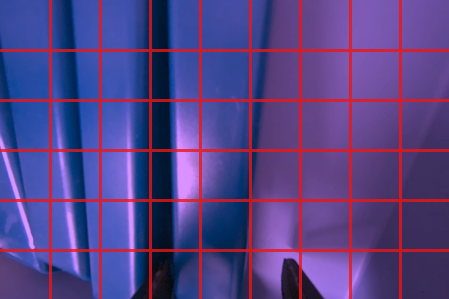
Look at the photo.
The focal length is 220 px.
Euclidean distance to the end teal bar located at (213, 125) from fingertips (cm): 6.5
